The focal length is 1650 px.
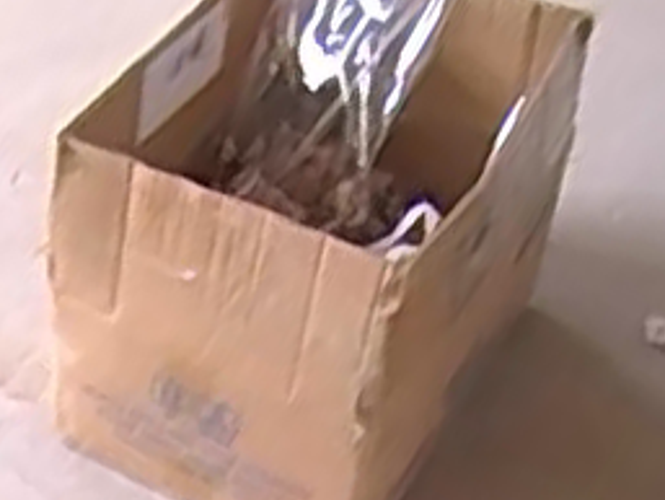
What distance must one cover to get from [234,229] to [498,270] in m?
0.258

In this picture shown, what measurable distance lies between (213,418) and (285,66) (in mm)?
320

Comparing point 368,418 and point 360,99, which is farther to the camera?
point 360,99

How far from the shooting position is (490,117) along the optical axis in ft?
4.393

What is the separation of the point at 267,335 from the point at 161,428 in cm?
15.3

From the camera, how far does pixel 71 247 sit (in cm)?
117.4

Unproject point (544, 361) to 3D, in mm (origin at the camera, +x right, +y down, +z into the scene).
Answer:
(193, 102, 1508)

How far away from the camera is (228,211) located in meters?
1.111

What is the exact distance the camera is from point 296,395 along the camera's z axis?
1.131 meters

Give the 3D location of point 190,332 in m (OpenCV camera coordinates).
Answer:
(-0.102, 0.059, 1.170)

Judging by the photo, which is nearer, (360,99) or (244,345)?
(244,345)

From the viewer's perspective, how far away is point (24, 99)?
1651 mm

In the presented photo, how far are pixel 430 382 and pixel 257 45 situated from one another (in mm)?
335

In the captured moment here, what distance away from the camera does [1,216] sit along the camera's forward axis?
5.067 ft

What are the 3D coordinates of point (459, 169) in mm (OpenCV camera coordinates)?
(105, -67, 1381)

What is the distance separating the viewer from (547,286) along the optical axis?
5.156ft

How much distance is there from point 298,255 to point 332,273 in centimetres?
2.7

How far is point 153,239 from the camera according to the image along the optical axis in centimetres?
113.9

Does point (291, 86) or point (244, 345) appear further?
point (291, 86)

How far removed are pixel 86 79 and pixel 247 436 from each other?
59.7 centimetres

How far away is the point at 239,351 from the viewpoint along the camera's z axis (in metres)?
1.145
